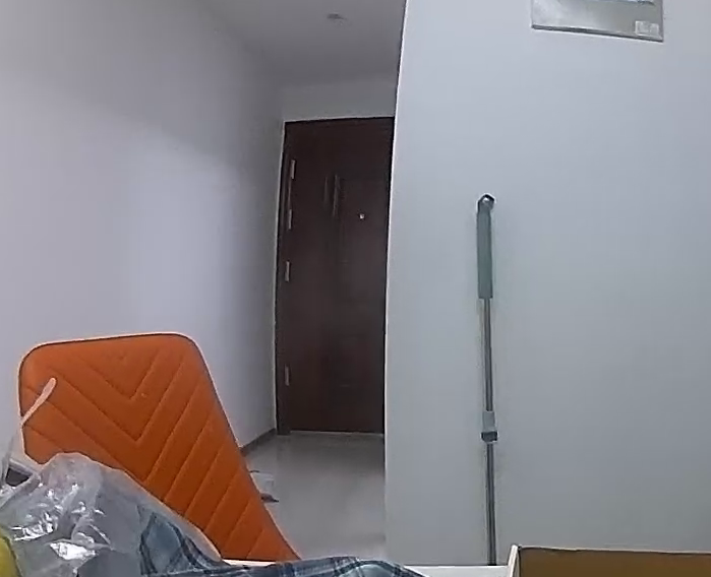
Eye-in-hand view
<question>Find the mop and give the pixel. Write 'null' for anything that's not in the picture.</question>
<answer>column 488, row 386</answer>
<question>Depth reading at the surface at column 461, row 311?</question>
<answer>Around 4.7 feet.</answer>
<question>Find the distance between the surface at column 43, row 421 and the camera.</question>
<answer>Around 2.4 feet.</answer>
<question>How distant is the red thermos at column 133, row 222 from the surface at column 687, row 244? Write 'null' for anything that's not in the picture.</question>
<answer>null</answer>
<question>Where in the image can you see a plastic bag? Write 'null' for anything that's not in the picture.</question>
<answer>column 40, row 532</answer>
<question>Where in the image can you see an orange chair? Write 'null' for anything that's not in the picture.</question>
<answer>column 141, row 431</answer>
